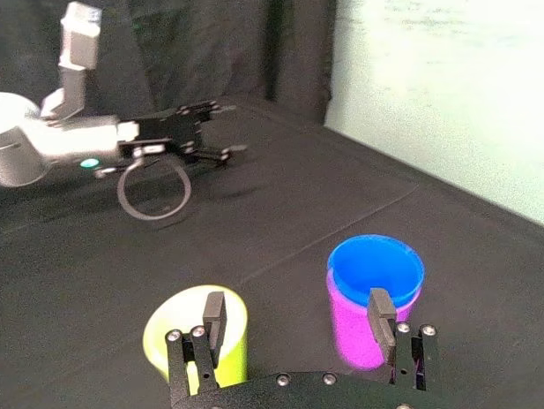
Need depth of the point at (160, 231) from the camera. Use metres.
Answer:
0.446 meters.
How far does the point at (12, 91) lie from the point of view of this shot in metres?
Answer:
0.681 meters.
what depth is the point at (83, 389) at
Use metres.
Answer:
0.277 meters.
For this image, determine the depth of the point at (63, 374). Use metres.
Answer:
0.288 meters.
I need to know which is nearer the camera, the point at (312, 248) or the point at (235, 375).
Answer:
The point at (235, 375).
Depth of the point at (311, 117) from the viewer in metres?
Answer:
0.936 meters.
